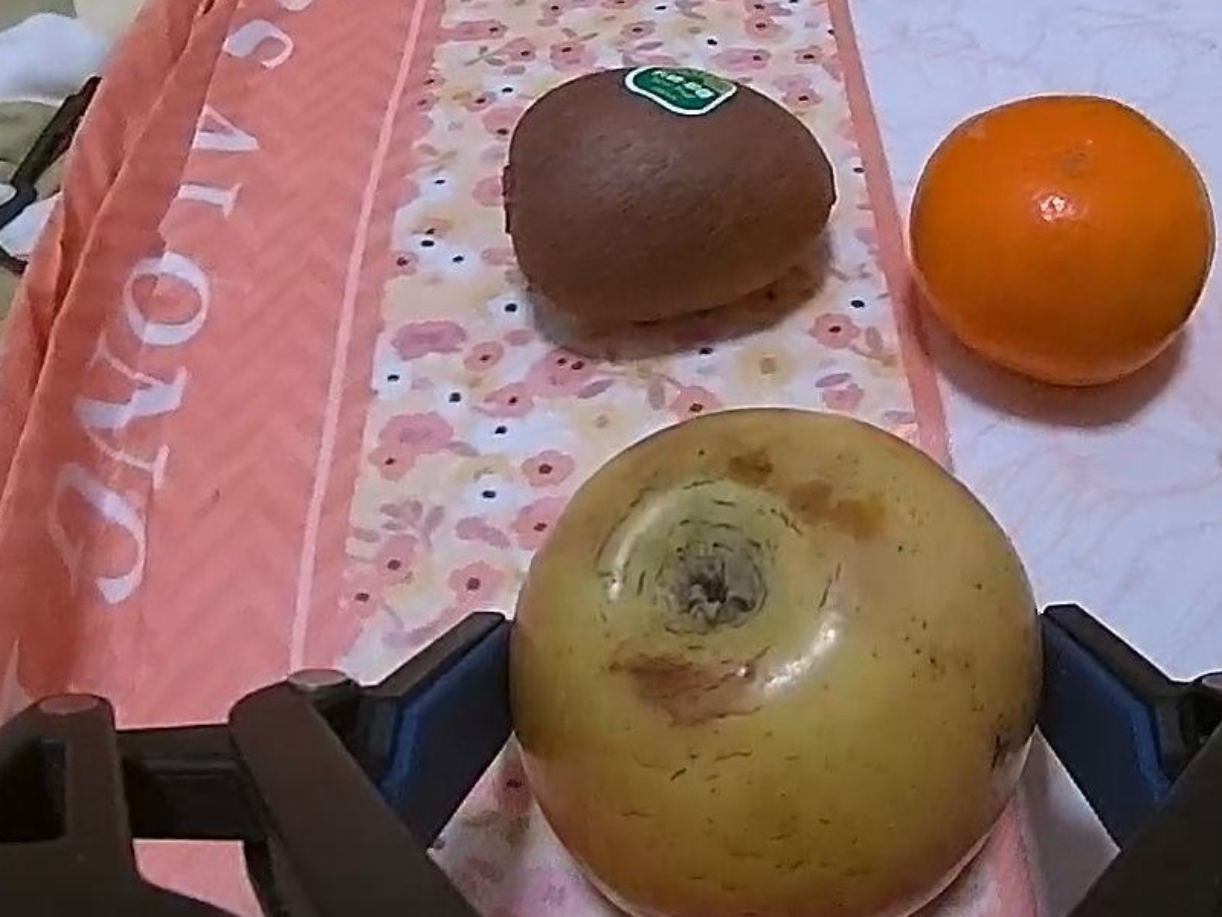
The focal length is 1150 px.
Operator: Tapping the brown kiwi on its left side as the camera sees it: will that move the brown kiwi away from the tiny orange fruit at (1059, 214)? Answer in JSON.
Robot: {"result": "no"}
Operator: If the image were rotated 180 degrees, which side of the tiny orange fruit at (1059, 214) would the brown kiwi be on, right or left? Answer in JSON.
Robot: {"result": "right"}
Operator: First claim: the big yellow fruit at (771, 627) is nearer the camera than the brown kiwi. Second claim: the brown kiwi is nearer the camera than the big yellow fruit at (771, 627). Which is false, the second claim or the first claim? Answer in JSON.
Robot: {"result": "the second claim"}
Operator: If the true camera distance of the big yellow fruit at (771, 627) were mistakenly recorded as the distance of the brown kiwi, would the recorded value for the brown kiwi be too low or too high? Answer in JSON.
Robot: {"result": "too low"}
